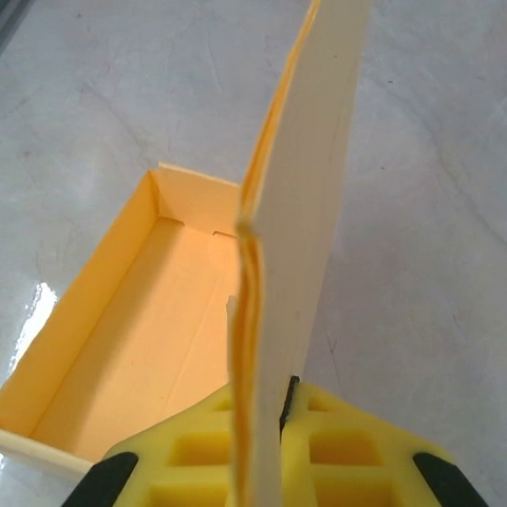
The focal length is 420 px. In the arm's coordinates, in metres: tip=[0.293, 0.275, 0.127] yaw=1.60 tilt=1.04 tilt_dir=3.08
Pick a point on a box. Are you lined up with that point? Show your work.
Box: at (129, 351)
Going straight down, the gripper lands at: (234, 469)
Gap right in the image ≈ -0.055 m
Gap up in the image ≈ 0.051 m
Image right, in the arm's axes = (cos(yaw), sin(yaw)) = (cos(1.60), sin(1.60)) = (-0.029, 1.000)
Image up, in the arm's axes = (-sin(yaw), cos(yaw)) = (-1.000, -0.029)
Move = gap right · image right + gap up · image up = -0.055 · (-0.029, 1.000) + 0.051 · (-1.000, -0.029) = (-0.049, -0.056) m
Goal = tip + move = (0.293, 0.275) + (-0.049, -0.056) = (0.244, 0.219) m
Length of the move = √((-0.049)² + (-0.056)²) = 0.074 m
Lined up (within 0.02 m)? 0.074 ≥ 0.02, so no
